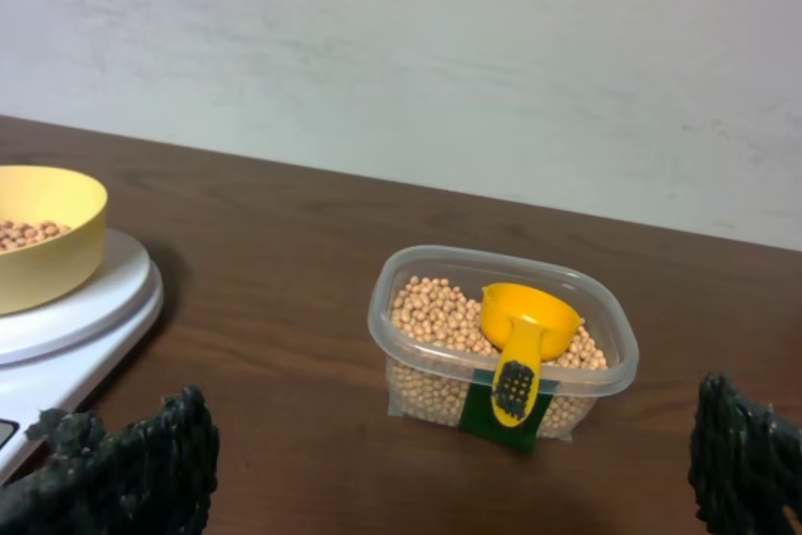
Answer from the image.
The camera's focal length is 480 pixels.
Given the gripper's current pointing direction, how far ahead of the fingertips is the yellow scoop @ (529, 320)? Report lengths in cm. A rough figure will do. roughly 21 centimeters
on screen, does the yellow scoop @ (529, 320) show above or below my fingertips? above
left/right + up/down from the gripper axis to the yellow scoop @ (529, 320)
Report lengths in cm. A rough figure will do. 6 centimeters to the right, then 10 centimeters down
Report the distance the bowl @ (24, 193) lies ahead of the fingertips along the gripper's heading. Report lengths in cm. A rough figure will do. roughly 23 centimeters
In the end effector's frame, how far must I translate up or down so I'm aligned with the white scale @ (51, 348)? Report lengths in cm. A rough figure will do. 8 centimeters down
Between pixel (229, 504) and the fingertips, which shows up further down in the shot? pixel (229, 504)
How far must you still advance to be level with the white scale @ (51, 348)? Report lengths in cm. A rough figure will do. roughly 15 centimeters
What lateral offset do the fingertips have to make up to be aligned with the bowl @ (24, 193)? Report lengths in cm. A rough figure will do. 28 centimeters to the left
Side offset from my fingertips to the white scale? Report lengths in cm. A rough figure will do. 22 centimeters to the left
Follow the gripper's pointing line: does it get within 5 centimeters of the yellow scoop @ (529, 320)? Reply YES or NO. NO
